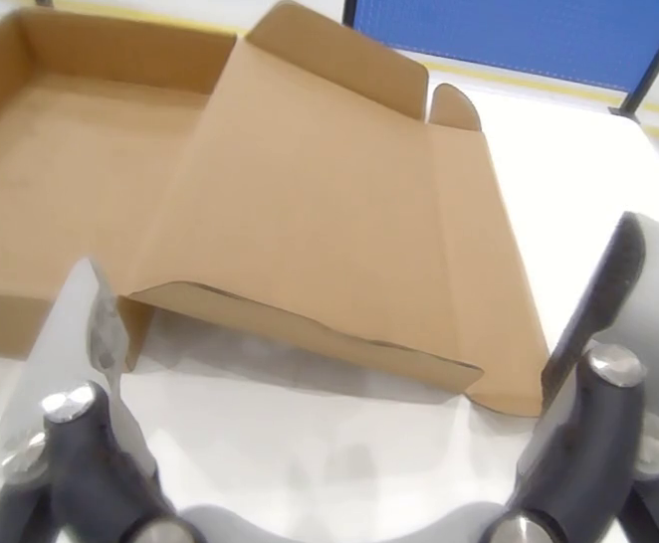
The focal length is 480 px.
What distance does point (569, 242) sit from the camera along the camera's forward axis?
0.407 metres

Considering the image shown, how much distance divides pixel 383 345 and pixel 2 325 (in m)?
0.202

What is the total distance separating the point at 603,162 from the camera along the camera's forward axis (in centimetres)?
49.7

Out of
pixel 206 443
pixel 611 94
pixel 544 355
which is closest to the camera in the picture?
pixel 206 443

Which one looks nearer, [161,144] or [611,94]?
[161,144]

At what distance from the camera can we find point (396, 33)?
219.0 centimetres

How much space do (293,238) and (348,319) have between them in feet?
0.213

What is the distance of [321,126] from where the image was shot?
1.325 feet

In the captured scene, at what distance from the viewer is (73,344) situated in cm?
9.7

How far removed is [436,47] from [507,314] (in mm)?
2220

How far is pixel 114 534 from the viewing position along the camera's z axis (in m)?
0.066

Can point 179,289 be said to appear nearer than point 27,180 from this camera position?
Yes

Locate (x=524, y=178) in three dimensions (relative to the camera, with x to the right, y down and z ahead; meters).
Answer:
(0.190, -0.091, 0.460)

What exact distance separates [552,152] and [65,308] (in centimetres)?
51.0

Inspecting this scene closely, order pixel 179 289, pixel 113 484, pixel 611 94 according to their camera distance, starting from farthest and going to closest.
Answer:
pixel 611 94 > pixel 179 289 > pixel 113 484

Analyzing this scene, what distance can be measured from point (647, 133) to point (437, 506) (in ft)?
8.556

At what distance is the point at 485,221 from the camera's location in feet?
1.322

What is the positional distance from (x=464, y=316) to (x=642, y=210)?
0.842 feet

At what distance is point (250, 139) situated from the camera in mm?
354

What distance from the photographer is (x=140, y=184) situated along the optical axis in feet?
1.284

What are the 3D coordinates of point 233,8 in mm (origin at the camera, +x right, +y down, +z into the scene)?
(-468, -1242, 2195)

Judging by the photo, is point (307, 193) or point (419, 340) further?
point (307, 193)

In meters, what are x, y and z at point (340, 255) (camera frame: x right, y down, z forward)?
(0.006, -0.010, 0.321)
